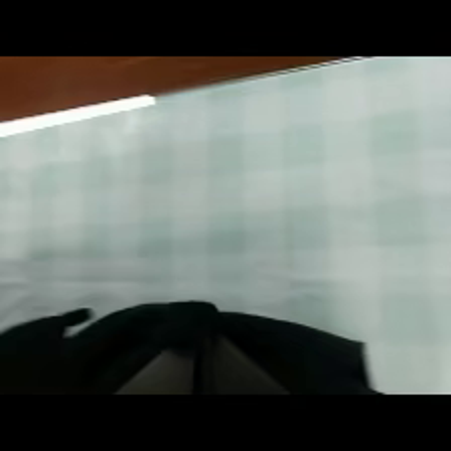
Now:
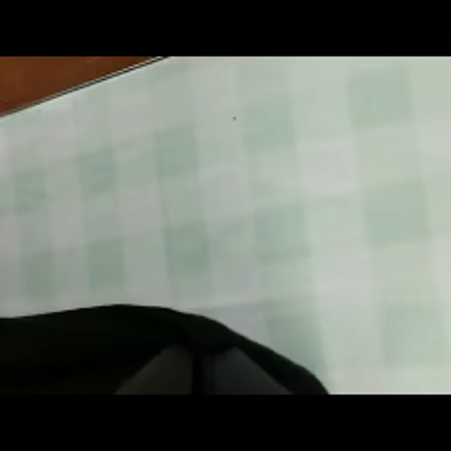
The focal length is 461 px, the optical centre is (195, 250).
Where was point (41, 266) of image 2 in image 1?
[157, 224]
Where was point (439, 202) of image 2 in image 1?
out of view
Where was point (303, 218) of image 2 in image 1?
[421, 206]
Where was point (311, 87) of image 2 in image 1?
out of view
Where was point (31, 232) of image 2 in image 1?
[152, 193]
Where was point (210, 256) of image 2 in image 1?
[326, 231]
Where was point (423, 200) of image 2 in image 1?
out of view
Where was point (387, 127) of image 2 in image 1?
out of view
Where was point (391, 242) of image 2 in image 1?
out of view
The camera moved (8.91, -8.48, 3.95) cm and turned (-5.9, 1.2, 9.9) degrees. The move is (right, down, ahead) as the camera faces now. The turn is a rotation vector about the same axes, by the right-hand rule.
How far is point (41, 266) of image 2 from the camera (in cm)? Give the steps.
Same point in image 1: (157, 224)
Lens distortion: small
Corrected for the turn = (157, 224) rotated by (5.9, -1.2, -9.9) degrees = (139, 184)
Shift in x = 139 - 41 = 98 px
Pixels from centre = 139 - 195 = -56 px
Depth = (focal length × move right - pixels from centre × move ahead) / shift = (461 × 8.91 - (-56) × 3.95) / 98 = (4107.51 - (-221.2)) / 98 = 4328.71 / 98 = 44.2 cm
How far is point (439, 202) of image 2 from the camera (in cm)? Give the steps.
Same point in image 1: out of view, so can't triangulate
Depth ≈ 31.1 cm
